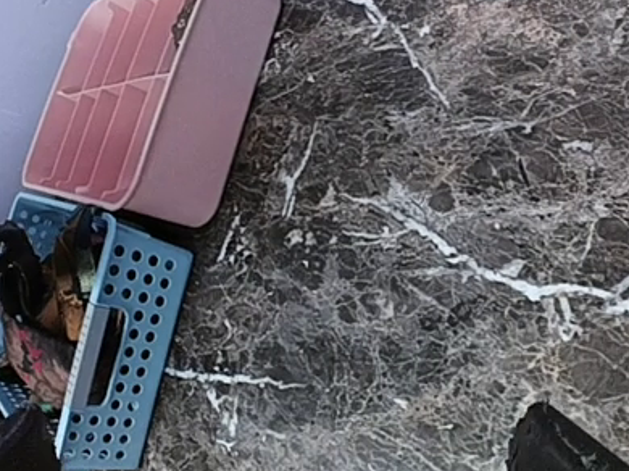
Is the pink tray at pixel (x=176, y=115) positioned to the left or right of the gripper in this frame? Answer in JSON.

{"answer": "left"}

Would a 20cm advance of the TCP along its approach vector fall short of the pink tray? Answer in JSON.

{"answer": true}

